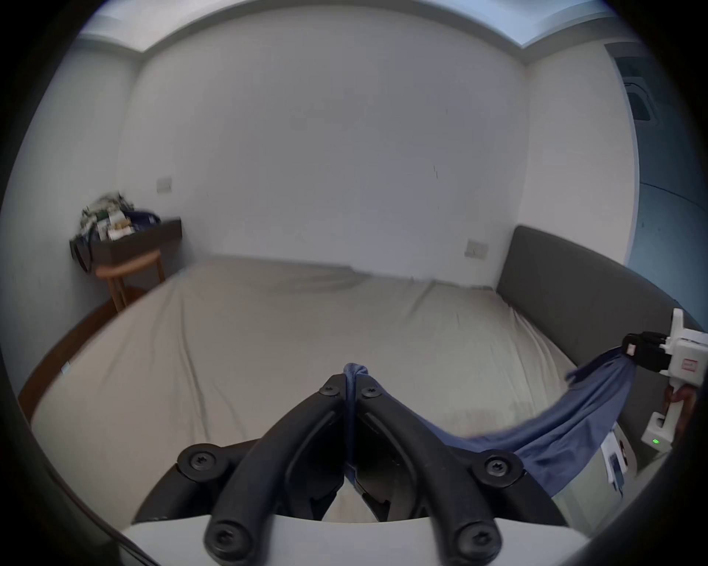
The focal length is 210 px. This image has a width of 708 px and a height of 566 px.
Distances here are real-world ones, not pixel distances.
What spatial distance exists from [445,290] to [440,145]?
85.6 cm

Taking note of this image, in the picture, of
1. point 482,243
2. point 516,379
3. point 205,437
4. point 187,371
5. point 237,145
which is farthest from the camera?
point 482,243

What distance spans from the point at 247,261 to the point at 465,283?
140.7 centimetres

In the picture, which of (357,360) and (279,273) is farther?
(279,273)

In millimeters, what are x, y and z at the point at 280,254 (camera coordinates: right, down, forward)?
(-450, -185, 1221)

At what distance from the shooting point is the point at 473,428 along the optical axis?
1.273 feet

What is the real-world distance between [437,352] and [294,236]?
0.97m

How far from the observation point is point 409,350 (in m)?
0.66

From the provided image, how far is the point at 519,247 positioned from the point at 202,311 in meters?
1.71

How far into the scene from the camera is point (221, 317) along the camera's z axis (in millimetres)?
660

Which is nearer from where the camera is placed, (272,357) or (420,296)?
(272,357)

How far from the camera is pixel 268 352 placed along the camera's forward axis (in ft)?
1.85

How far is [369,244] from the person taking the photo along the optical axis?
1.20m

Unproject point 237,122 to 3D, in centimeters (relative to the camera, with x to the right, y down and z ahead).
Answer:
(-69.4, -95.9, 87.3)

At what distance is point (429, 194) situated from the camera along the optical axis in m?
1.08

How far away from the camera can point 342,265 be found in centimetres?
125.5

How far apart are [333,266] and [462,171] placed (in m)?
0.97

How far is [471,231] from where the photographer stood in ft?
3.82

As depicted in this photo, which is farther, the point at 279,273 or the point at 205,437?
the point at 279,273

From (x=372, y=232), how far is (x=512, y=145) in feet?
3.75

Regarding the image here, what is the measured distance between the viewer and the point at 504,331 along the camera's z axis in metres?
0.82

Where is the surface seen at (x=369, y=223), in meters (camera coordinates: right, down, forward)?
(0.084, -0.345, 1.154)

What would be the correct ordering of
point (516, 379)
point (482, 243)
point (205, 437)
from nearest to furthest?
point (205, 437) < point (516, 379) < point (482, 243)
